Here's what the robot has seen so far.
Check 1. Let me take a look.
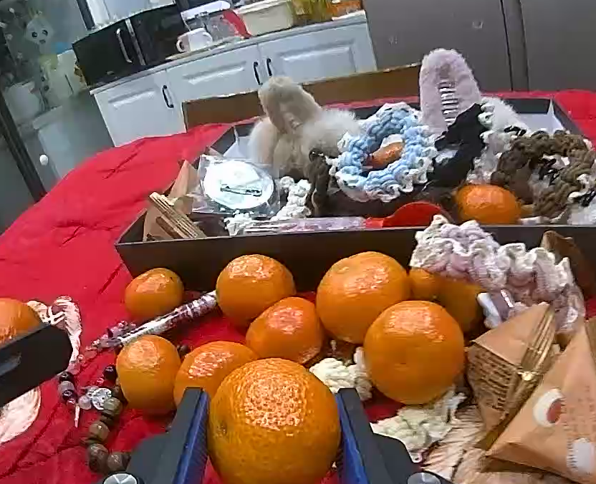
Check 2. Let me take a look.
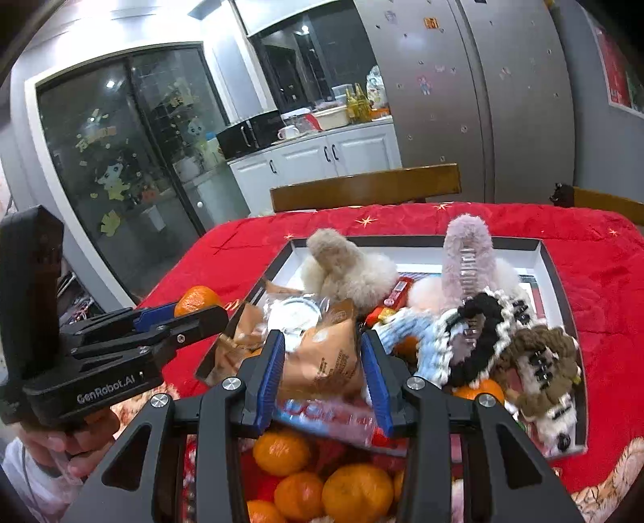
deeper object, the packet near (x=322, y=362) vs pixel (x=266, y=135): pixel (x=266, y=135)
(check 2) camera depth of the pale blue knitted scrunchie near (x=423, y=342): 0.13 metres
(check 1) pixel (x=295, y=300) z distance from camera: 0.20 metres
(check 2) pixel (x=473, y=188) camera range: 0.93 metres
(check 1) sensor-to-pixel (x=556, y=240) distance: 0.17 metres
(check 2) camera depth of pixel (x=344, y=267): 0.22 metres
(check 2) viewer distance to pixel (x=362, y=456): 0.14 metres
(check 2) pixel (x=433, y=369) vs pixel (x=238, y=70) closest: pixel (x=433, y=369)
